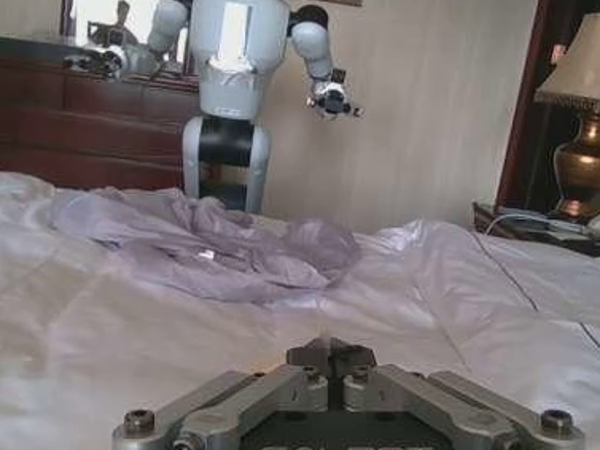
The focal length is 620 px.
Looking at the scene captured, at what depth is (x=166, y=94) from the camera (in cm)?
292.6

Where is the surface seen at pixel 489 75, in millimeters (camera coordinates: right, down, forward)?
(1042, -825, 3420)

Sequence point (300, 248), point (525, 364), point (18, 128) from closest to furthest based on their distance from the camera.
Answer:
point (525, 364)
point (300, 248)
point (18, 128)

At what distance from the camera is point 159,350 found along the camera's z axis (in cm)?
74.9

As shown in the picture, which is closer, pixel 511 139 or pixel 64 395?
pixel 64 395

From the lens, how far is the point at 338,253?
1.264 m

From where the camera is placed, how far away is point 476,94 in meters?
3.444

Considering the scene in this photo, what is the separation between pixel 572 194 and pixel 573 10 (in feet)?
4.889

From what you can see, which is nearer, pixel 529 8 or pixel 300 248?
pixel 300 248

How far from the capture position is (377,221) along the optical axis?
11.845ft

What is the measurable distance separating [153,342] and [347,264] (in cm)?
57.1

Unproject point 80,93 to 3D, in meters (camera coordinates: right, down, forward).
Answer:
(-1.021, -0.616, 2.877)

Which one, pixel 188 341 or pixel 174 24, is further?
pixel 174 24

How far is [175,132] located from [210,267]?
2.102 m

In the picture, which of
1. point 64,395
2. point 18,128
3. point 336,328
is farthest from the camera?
point 18,128

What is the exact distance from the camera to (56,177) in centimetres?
296.8

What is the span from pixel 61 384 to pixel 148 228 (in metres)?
0.520

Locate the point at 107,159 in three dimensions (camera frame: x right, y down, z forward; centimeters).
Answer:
(-92.0, -31.3, 296.9)

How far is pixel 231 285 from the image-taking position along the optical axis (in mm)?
969

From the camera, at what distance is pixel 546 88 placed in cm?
220.9

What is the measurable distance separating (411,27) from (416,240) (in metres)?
2.146

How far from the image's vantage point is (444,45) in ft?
11.082

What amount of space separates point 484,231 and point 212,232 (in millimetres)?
1324
